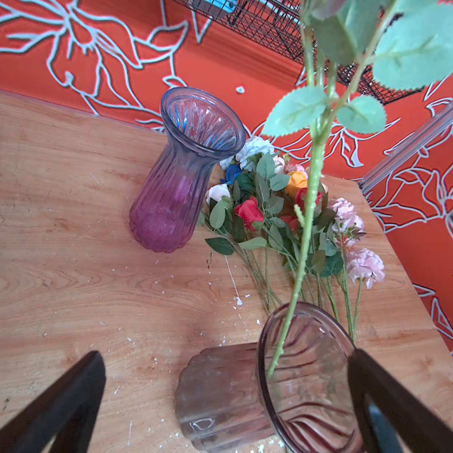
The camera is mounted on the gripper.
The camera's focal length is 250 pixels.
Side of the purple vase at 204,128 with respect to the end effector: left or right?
Left for the purple vase at 204,128.
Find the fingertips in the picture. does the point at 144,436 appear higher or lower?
The point at 144,436 is lower in the picture.
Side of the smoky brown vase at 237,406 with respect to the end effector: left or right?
Right for the smoky brown vase at 237,406.
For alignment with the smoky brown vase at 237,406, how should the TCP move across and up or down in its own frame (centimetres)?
Move the gripper 1.2 centimetres to the right and 14.6 centimetres down.
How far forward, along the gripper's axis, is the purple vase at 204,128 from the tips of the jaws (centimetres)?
25.2 centimetres from the fingertips.
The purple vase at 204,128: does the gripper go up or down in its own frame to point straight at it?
In the gripper frame, pointing straight at the purple vase at 204,128 requires the gripper to move up.
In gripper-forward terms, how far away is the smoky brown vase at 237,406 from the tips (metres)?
Estimated 0.066 metres.
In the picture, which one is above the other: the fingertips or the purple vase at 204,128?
The purple vase at 204,128 appears above the fingertips in the picture.
